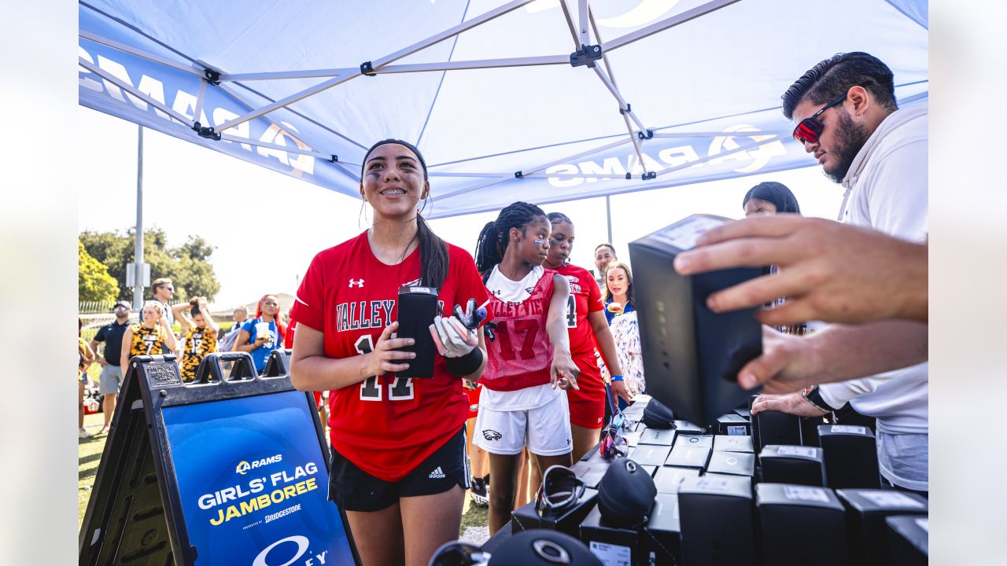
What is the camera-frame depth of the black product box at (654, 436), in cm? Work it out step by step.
Opposite edges: (640, 436), (674, 437)
Actual span across the line of sight ≈ 11.9 cm
Span in the image = √((674 − 640)² + (437 − 436)²) = 34 px
Focal length ≈ 480 px
Depth = focal length × actual span ÷ span in the image = 480 × 11.9 ÷ 34 = 168.0 cm
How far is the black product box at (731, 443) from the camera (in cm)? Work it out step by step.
Opposite edges: (713, 444), (752, 445)
Actual span across the line of sight ≈ 11.7 cm
Span in the image = √((752 − 713)² + (445 − 444)²) = 39 px
Depth = focal length × actual span ÷ span in the image = 480 × 11.7 ÷ 39 = 144.0 cm
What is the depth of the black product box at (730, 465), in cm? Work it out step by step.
Opposite edges: (709, 461), (754, 465)
Actual span across the line of sight ≈ 11.3 cm
Span in the image = √((754 − 709)² + (465 − 461)²) = 45 px
Depth = focal length × actual span ÷ span in the image = 480 × 11.3 ÷ 45 = 120.5 cm
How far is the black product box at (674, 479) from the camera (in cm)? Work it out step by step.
Opposite edges: (656, 471), (699, 475)
Actual span across the line of sight ≈ 10.2 cm
Span in the image = √((699 − 656)² + (475 − 471)²) = 43 px
Depth = focal length × actual span ÷ span in the image = 480 × 10.2 ÷ 43 = 113.9 cm
